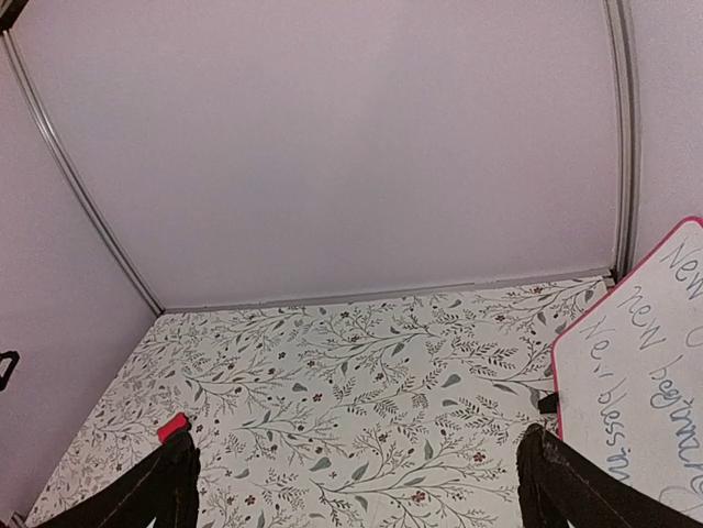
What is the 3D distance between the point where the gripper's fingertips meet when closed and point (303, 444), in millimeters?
482

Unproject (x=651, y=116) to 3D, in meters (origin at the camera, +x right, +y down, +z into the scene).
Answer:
(0.404, -0.197, 0.367)

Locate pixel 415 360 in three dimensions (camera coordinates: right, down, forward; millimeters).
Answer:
(100, 158, 583)

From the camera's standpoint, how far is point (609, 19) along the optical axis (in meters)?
0.359

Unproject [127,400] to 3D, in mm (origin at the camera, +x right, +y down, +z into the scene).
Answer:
(-520, 321, 715)

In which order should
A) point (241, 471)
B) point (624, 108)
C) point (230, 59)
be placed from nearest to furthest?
1. point (624, 108)
2. point (241, 471)
3. point (230, 59)

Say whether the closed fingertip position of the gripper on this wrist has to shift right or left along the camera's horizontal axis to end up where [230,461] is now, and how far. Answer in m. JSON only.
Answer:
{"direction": "left", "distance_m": 0.200}

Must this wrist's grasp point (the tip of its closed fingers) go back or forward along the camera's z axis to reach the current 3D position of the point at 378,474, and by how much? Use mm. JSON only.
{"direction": "forward", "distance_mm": 346}

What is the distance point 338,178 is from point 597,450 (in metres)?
0.556

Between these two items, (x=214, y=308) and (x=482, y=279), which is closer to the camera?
(x=482, y=279)

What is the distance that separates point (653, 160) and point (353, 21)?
475mm

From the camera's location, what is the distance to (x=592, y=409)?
0.345 meters

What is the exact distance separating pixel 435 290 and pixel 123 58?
77.9cm

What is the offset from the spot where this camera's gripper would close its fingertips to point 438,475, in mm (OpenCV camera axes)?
(106, 217, 317)

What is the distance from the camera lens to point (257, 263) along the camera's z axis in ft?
2.655

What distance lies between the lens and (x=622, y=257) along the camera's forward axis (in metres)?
0.555

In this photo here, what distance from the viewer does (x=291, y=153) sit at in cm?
62.7

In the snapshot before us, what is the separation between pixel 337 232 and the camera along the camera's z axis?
70.4cm

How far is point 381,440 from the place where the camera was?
482 mm

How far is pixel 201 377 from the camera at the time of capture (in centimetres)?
71.2

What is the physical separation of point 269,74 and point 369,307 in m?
0.465

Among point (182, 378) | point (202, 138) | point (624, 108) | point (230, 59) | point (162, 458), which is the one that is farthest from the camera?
point (182, 378)

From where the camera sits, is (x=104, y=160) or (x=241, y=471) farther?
(x=104, y=160)

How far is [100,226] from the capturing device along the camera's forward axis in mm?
866

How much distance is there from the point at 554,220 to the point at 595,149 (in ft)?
0.475

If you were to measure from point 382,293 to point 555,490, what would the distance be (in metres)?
0.678

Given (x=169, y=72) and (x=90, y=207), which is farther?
(x=90, y=207)
